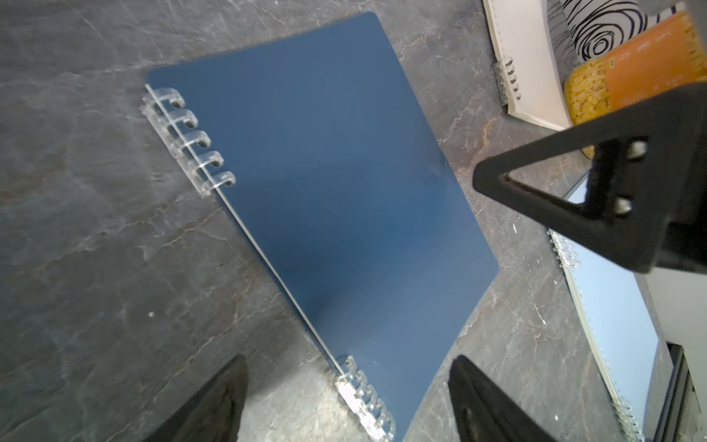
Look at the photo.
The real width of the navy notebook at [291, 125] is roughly 21.7 centimetres.
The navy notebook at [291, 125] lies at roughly 14.1 centimetres from the camera.
